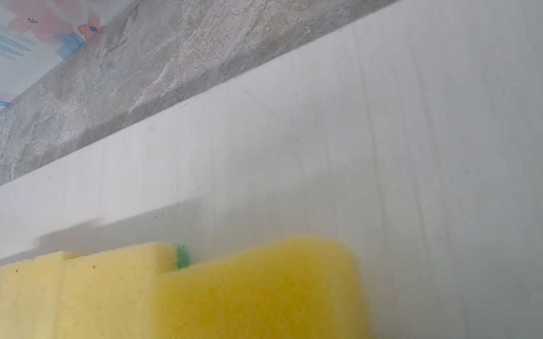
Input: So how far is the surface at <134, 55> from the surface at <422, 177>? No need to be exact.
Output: 29 cm
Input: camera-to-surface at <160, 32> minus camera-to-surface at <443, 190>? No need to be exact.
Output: Estimated 20 cm.
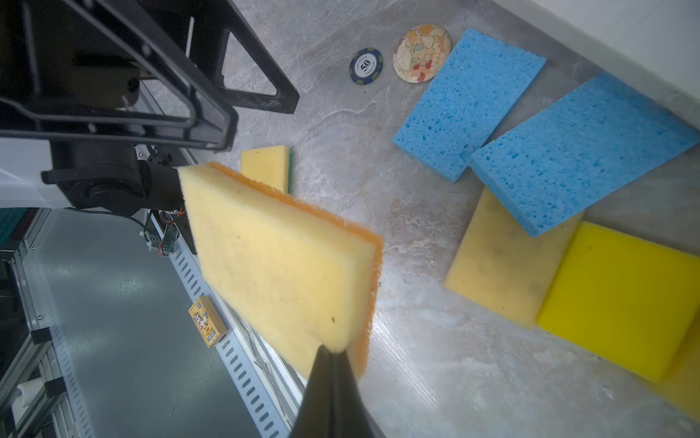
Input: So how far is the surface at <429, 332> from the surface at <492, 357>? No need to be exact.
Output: 6 cm
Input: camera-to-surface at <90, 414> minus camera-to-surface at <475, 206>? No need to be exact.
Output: Estimated 21 cm.
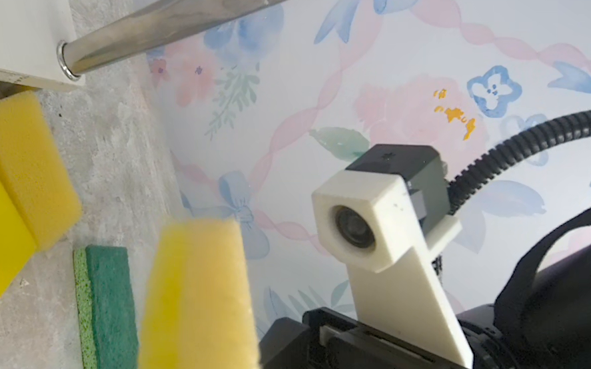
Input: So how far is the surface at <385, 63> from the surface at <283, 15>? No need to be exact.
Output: 17 cm
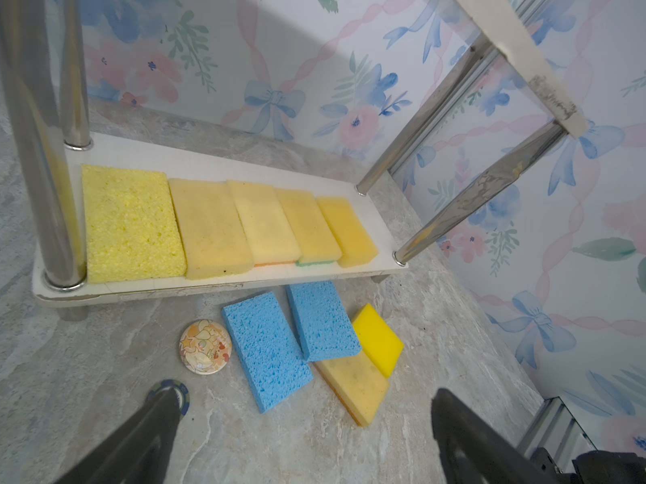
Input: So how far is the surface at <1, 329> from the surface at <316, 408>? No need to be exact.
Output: 32 cm
